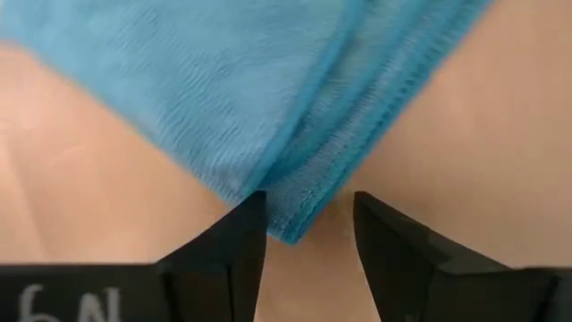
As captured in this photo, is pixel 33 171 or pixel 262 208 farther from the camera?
pixel 33 171

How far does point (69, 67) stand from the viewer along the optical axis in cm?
12.8

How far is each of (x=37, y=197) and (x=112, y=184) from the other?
0.045 m

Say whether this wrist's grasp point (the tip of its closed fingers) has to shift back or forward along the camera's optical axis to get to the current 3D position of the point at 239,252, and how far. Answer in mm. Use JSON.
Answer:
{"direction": "back", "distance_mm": 43}

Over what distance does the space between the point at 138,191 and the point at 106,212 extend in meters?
0.020

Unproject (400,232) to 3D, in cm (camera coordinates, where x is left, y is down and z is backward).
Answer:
(-3.0, 1.8, -7.3)

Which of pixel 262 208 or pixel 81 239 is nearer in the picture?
pixel 262 208

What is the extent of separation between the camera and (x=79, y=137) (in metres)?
0.131

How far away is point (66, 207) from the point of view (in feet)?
0.449

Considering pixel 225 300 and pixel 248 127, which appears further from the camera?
pixel 248 127

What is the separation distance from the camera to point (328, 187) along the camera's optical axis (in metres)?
0.107

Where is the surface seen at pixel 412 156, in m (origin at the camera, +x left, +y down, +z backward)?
(-0.045, -0.001, -0.100)

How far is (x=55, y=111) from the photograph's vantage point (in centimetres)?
13.3

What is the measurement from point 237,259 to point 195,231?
0.215 ft

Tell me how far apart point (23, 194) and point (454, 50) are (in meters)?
0.197

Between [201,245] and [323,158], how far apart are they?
0.184ft

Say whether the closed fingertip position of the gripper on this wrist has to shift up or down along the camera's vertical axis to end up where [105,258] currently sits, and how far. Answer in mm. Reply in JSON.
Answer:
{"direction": "down", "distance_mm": 27}

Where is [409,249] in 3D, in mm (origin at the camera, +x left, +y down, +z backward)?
(-29, 20, -67)

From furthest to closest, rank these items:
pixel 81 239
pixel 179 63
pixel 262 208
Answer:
1. pixel 81 239
2. pixel 179 63
3. pixel 262 208

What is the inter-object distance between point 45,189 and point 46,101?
0.137ft

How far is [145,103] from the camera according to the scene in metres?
0.120

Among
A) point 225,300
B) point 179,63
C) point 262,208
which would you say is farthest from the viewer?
point 179,63

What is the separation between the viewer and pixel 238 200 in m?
0.115

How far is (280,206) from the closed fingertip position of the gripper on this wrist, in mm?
12

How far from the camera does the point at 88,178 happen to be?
5.21 inches

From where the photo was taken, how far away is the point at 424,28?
94 mm

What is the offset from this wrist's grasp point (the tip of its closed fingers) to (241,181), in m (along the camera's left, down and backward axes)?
(0.027, -0.011, -0.004)
